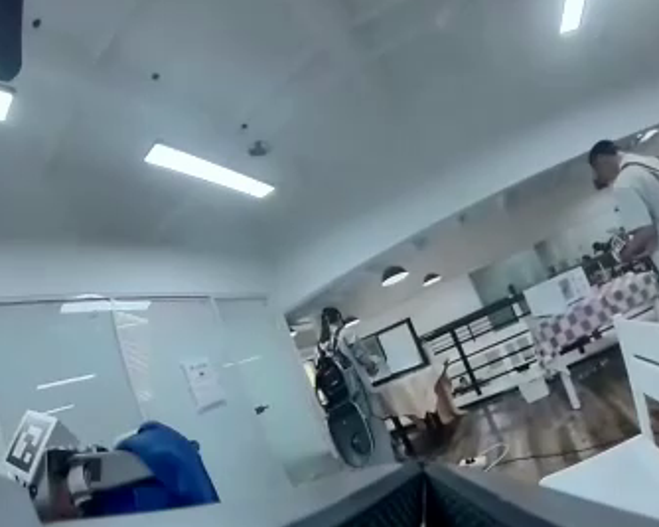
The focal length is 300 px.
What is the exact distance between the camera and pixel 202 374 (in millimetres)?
2890

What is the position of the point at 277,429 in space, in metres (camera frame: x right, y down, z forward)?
(-0.680, 1.820, 3.134)

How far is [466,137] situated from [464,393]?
313.7cm

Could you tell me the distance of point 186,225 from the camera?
3728mm

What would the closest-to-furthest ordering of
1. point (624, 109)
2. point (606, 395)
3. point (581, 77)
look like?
point (606, 395)
point (624, 109)
point (581, 77)

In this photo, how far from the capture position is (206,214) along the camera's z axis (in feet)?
13.158

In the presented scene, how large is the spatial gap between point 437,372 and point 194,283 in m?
2.763

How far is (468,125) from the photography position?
10.755 ft

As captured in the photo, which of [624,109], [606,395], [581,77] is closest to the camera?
[606,395]

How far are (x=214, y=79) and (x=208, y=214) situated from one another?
174.5 centimetres

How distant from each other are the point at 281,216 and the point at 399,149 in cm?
190.2

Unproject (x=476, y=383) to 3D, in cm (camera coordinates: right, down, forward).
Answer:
(162.9, 137.1, 289.0)

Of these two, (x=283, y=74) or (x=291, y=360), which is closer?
(x=283, y=74)

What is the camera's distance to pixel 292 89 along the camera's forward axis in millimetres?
3069

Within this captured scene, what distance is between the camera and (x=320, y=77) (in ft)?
9.923

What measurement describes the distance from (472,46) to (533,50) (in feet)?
3.122

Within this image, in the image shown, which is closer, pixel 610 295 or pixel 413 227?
pixel 610 295

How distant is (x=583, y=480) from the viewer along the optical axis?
506 millimetres

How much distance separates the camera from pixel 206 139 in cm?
323.2

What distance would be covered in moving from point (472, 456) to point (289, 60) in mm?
3829

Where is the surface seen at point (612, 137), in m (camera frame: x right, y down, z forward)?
(3.052, -1.668, 2.336)

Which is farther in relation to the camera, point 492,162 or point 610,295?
point 492,162

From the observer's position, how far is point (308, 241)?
13.869ft
